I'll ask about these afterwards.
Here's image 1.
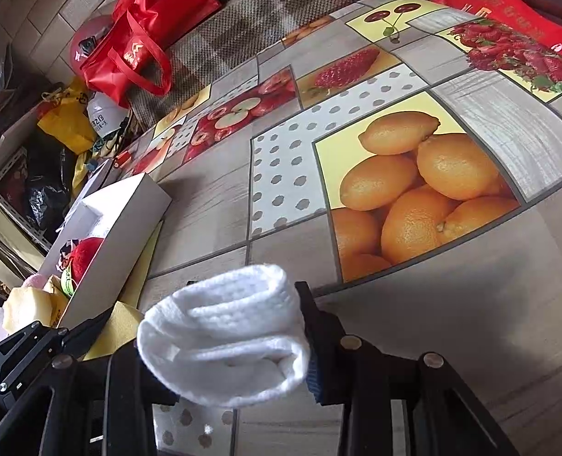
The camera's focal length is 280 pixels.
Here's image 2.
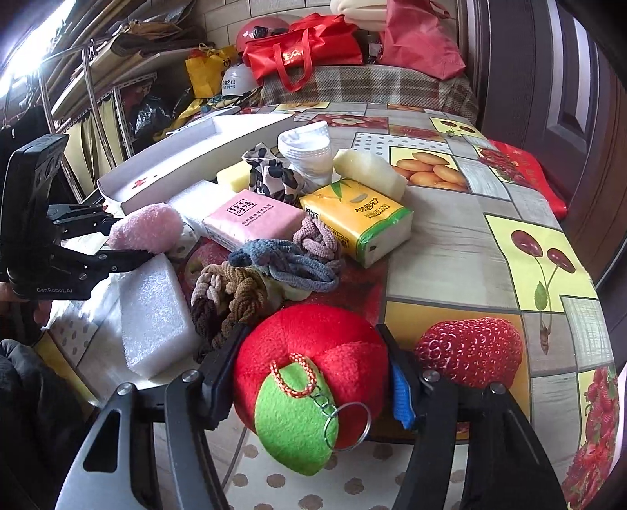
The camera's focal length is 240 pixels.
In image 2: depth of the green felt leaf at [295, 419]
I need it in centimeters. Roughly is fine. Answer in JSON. {"value_cm": 7}
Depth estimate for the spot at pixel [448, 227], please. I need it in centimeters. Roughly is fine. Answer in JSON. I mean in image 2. {"value_cm": 19}
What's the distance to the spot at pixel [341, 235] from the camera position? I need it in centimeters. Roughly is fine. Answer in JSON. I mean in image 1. {"value_cm": 15}
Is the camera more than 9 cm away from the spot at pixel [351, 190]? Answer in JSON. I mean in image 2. {"value": true}
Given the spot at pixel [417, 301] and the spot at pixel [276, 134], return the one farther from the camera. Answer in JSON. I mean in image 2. {"value": "spot at pixel [276, 134]"}
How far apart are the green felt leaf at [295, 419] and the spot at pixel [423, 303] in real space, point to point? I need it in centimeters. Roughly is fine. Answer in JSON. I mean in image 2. {"value_cm": 11}
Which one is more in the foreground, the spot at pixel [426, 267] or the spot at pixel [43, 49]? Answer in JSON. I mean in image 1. {"value": "spot at pixel [426, 267]"}
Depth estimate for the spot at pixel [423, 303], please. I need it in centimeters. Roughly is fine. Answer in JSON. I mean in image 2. {"value_cm": 14}
